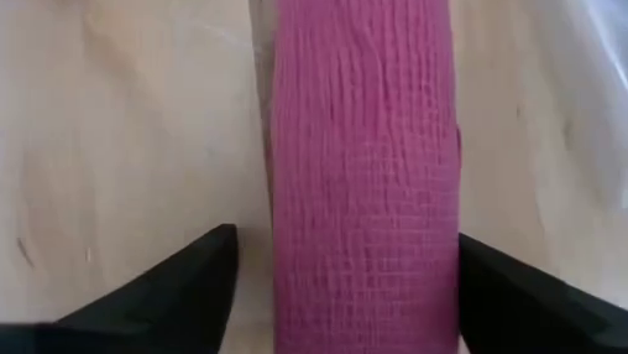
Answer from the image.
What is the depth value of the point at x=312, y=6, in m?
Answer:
Roughly 0.080 m from the viewpoint.
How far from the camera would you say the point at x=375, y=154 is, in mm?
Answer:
I'd say 76 mm.
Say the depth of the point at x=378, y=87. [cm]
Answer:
It's about 7.6 cm away.
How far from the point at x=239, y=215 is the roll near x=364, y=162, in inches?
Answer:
The distance is about 1.9 in.
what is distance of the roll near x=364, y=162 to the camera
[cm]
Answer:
About 7.6 cm.
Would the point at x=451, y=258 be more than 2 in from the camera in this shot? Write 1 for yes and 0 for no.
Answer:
1
